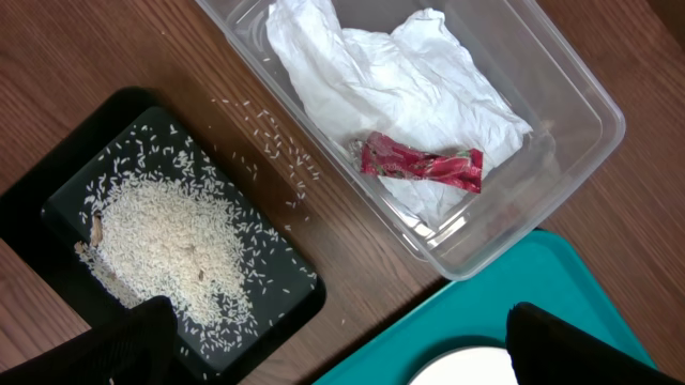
Where does the black tray seen at (54,183) sit, left or right, with respect to the gripper?
A) left
B) right
A
What is the projected distance from the fingertips to the black tray seen at (54,183) along the approach direction?
A) 3.1 in
B) 5.4 in
C) 16.5 in
D) 9.5 in
D
